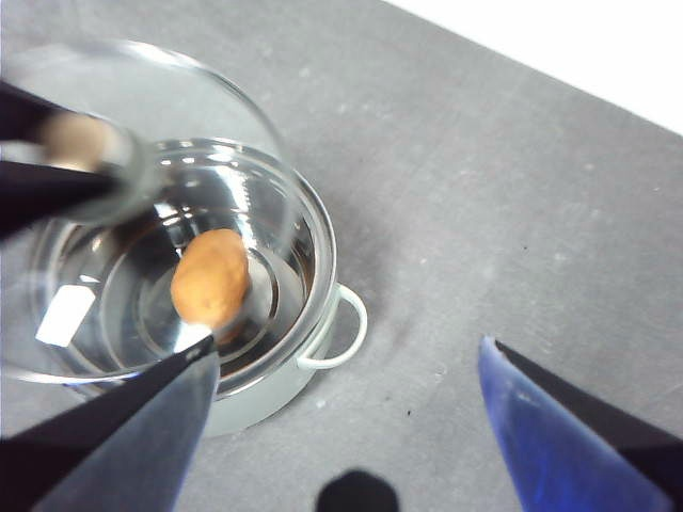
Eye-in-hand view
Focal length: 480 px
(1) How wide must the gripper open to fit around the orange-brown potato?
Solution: 6.4cm
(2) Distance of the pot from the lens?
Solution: 39.2cm
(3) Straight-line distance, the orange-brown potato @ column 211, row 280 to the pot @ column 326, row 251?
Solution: 10.0cm
